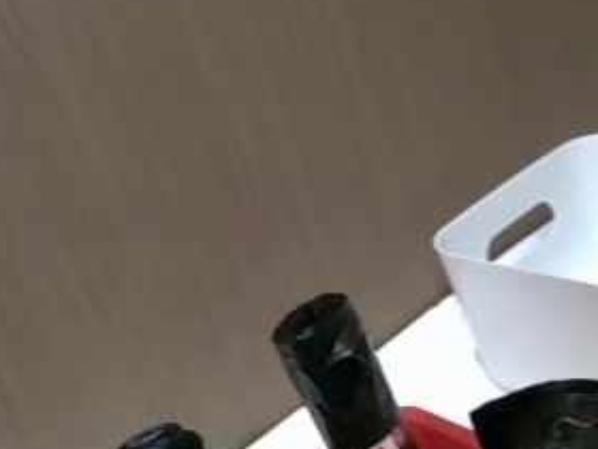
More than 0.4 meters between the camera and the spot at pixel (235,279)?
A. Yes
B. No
A
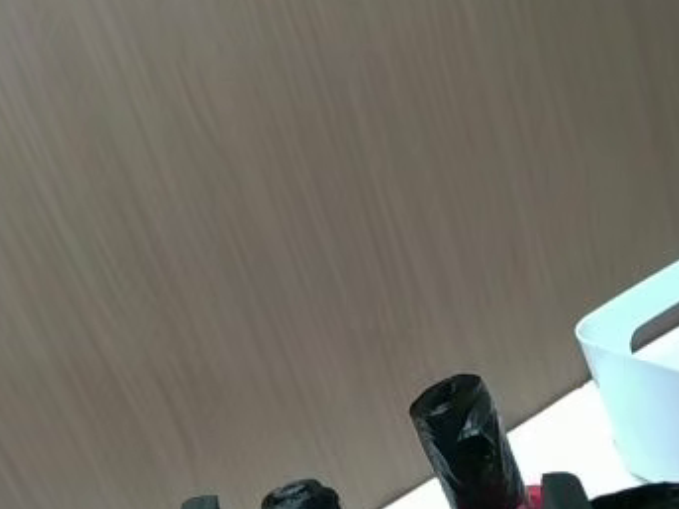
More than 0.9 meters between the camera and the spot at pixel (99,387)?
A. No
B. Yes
A
